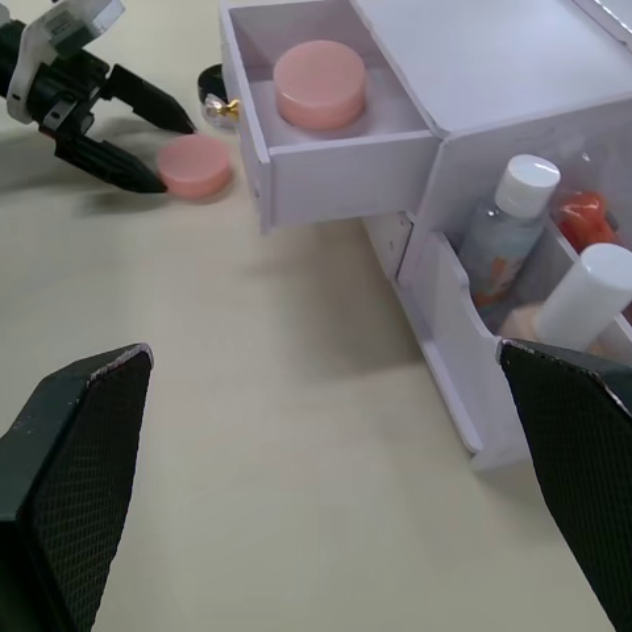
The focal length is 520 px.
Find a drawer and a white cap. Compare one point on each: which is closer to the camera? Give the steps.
Drawer: pixel (361, 170), depth ~ 24.4 cm
White cap: pixel (603, 282), depth ~ 19.1 cm
Compare the depths: 19.1 < 24.4
Closer: white cap
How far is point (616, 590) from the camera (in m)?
0.069
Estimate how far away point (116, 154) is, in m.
0.365
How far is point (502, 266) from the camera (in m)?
0.255
